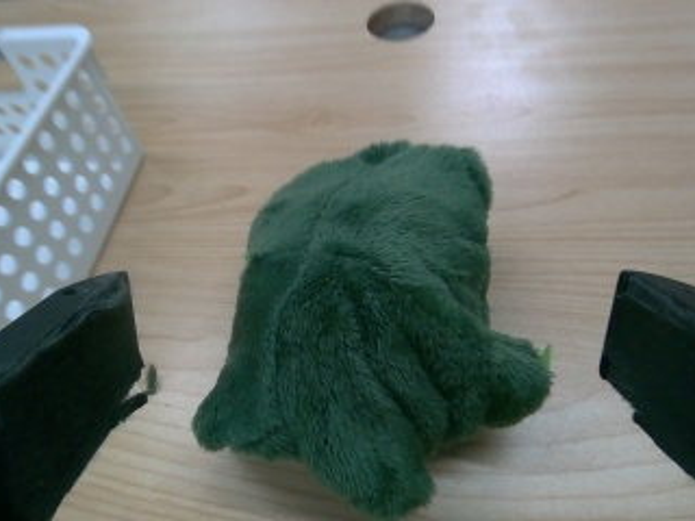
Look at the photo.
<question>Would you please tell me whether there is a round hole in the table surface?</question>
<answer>Yes, there is.</answer>
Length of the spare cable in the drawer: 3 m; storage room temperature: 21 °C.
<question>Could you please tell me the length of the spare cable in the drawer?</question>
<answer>3 m</answer>
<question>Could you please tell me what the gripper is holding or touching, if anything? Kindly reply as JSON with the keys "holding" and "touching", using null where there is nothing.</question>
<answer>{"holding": null, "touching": null}</answer>
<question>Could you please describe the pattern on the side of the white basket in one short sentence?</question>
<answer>The side of the white basket has rows of round holes.</answer>
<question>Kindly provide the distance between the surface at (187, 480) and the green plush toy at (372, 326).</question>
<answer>4.7 inches</answer>
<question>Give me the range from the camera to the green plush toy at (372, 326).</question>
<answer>5.9 inches</answer>
